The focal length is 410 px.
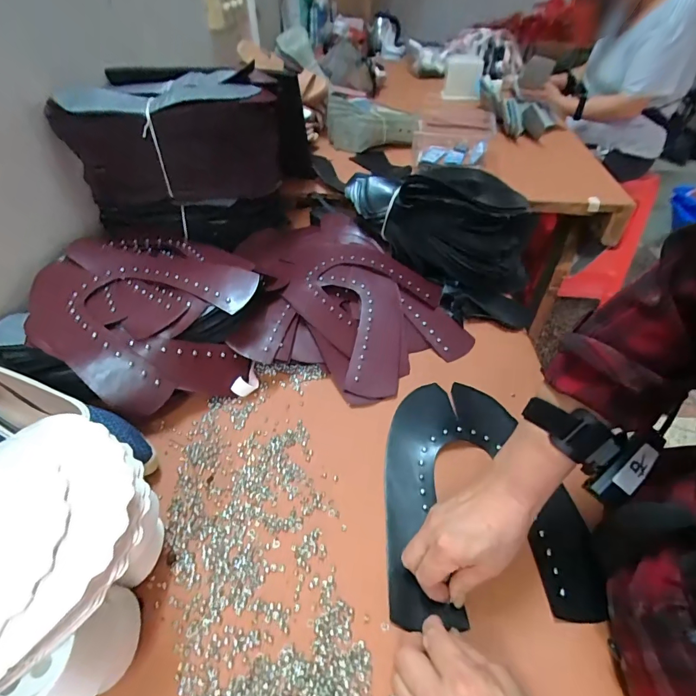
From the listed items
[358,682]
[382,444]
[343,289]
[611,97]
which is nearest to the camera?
[358,682]

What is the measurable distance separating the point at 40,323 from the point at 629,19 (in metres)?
1.62

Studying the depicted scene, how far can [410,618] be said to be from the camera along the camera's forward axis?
1.153 ft

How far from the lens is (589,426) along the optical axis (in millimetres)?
310

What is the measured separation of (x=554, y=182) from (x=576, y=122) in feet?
0.53

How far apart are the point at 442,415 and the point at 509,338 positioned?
0.17 metres

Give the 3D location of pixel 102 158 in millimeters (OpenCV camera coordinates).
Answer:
(-348, -268, 583)

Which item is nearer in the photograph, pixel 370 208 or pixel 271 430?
pixel 271 430

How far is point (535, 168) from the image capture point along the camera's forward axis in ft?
3.69

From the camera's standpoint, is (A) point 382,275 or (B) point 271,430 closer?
(B) point 271,430

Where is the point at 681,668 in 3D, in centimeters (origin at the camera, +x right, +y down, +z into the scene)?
(19.5, 18.8, 24.0)

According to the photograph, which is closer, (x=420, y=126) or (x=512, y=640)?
(x=512, y=640)

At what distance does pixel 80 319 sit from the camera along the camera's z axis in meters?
0.47

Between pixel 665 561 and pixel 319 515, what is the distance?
280mm

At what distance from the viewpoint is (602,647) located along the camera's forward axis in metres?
0.33

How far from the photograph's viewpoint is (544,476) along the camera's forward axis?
323 mm

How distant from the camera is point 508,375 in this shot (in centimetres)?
53.6

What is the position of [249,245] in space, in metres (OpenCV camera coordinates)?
(-0.151, -0.157, 0.632)

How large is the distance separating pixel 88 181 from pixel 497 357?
2.127 ft

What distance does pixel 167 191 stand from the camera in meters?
0.63

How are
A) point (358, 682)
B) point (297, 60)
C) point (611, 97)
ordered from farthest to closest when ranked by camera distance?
point (297, 60) → point (611, 97) → point (358, 682)

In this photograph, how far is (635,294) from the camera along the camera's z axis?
29.5cm

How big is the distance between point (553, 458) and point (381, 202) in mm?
481
